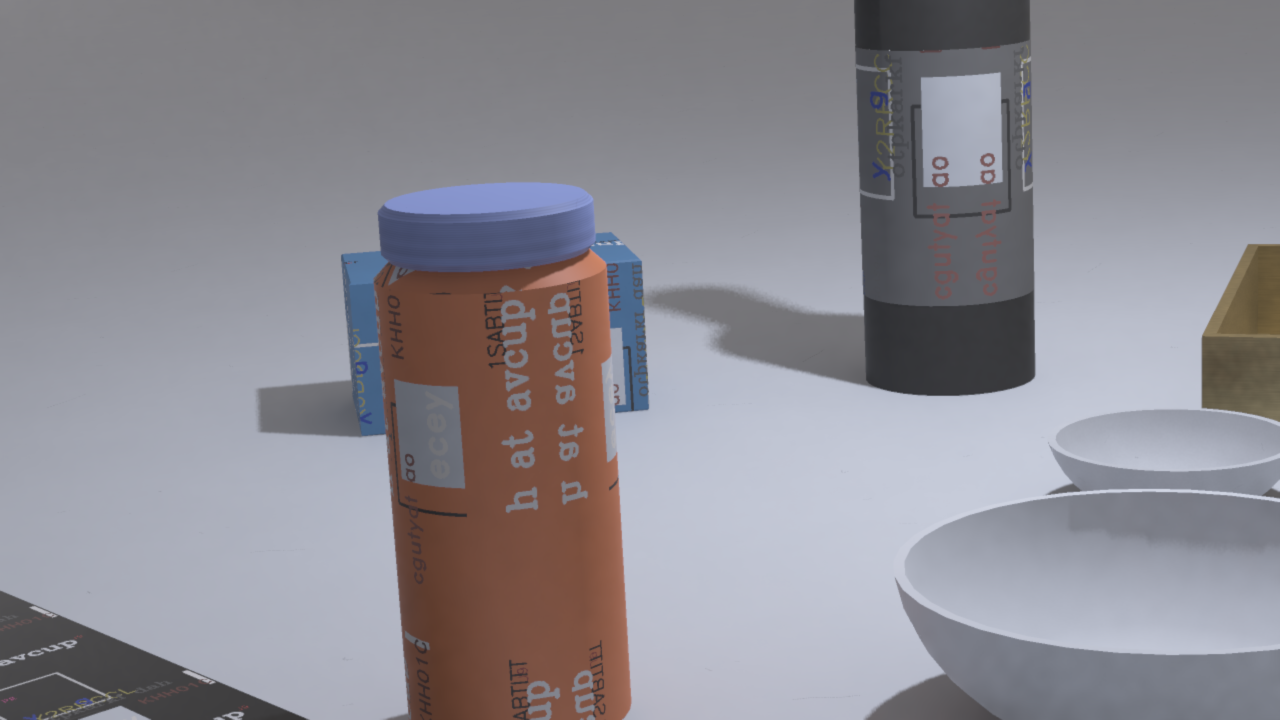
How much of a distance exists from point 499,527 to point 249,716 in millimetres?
100

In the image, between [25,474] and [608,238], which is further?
[608,238]

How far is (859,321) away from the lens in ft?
3.76

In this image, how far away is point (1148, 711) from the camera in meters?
0.55

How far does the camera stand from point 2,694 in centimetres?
65.7

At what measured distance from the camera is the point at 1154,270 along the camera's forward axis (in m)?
1.24

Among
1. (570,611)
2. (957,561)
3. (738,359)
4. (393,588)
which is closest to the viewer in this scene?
(570,611)

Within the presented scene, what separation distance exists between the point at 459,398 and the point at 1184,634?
0.744 ft

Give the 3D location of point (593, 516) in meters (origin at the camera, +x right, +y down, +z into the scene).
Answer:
(-0.012, 0.042, 0.601)

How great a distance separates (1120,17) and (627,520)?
2.20 m

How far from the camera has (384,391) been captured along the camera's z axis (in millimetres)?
604

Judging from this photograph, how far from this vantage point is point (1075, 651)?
54.6 centimetres

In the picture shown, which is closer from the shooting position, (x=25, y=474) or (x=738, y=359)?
(x=25, y=474)

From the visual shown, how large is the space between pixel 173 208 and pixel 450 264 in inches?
44.56

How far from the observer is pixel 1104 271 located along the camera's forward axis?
4.072ft

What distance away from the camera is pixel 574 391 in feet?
1.94

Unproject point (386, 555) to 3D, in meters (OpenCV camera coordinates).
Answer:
(-0.090, 0.069, 0.801)

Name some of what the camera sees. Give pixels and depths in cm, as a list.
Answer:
- bowl (1169, 449): 83.7 cm
